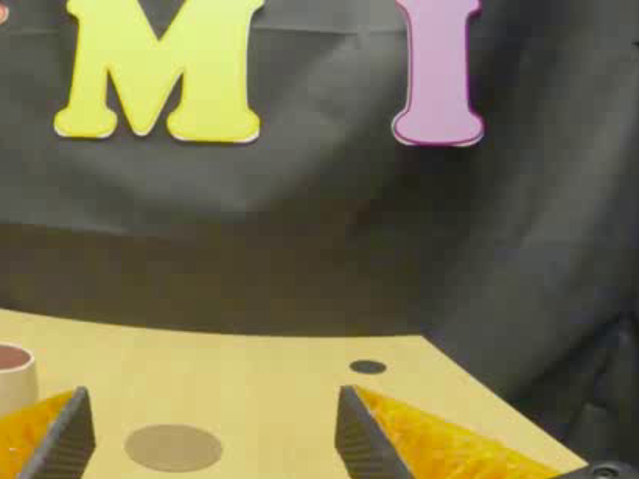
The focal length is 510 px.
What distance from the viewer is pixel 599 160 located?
29.21 inches

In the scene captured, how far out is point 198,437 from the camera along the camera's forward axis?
0.47 m

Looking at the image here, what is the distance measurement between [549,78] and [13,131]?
0.95m

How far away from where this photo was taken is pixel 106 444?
0.43 meters

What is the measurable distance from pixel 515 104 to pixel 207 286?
60.9 cm

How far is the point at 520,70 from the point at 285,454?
723 mm

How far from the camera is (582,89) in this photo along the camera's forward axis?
0.74 meters

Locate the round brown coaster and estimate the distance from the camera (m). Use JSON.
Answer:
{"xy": [173, 448], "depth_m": 0.446}

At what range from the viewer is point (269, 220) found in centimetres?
78.5

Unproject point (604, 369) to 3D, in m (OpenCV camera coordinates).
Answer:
(0.518, 0.276, 0.766)

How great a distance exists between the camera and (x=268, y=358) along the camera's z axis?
2.354ft

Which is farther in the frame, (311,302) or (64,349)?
(311,302)

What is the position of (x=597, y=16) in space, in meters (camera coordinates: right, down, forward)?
(0.533, -0.424, 0.724)

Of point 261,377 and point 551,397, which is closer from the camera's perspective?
point 261,377

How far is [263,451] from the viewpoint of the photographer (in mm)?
463

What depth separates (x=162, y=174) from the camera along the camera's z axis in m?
0.77

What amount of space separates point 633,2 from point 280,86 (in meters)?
0.71
